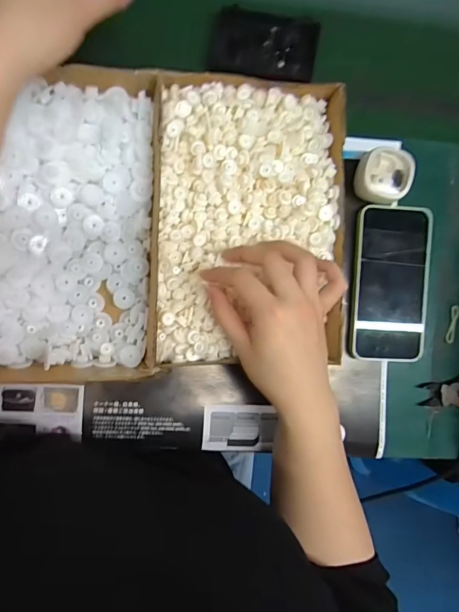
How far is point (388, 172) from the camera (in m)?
0.381
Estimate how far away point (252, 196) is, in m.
0.339
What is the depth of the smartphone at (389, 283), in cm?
40.8
